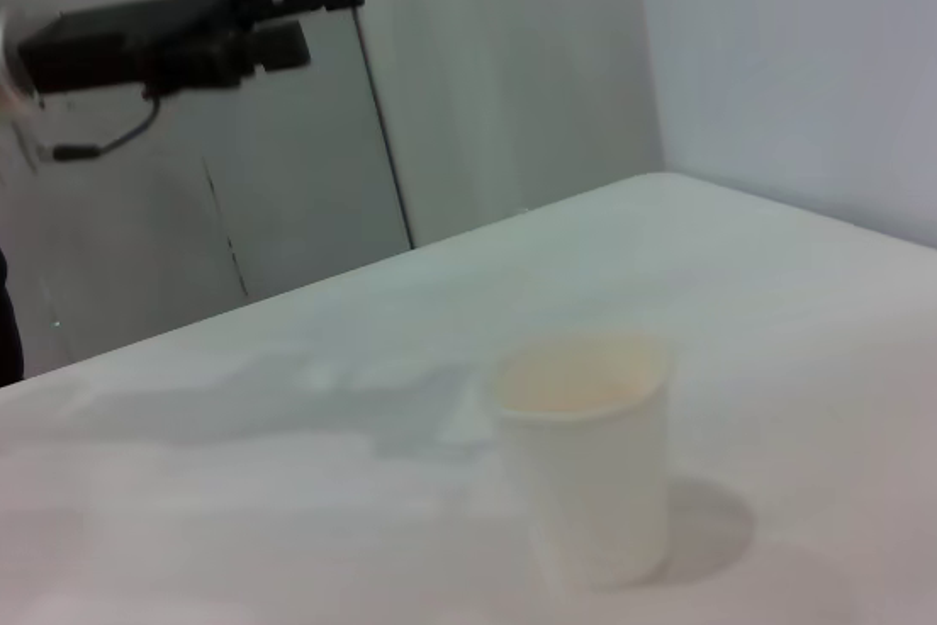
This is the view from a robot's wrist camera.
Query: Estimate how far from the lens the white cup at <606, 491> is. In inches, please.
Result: About 15.2 inches.
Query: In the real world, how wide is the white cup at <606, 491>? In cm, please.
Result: About 6.2 centimeters.
